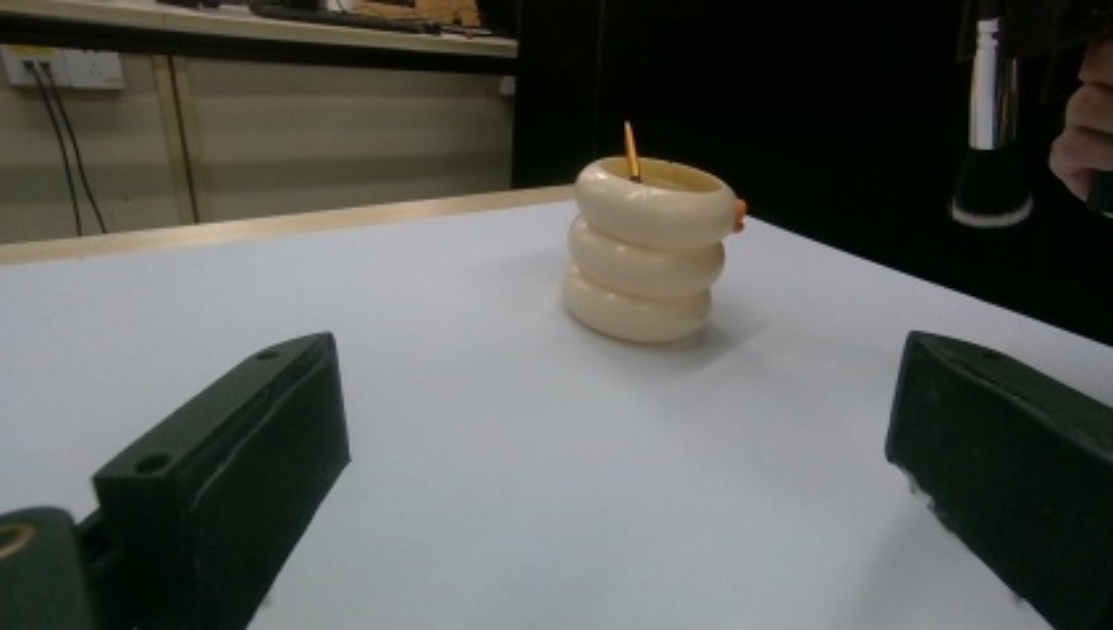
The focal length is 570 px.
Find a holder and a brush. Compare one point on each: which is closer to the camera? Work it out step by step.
Holder: pixel (647, 248), depth ≈ 33.3 cm
Brush: pixel (993, 124), depth ≈ 20.1 cm
Comparison: 20.1 < 33.3
Answer: brush
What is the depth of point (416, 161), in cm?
173.2
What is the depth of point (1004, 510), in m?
0.066
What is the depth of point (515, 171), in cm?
159.0
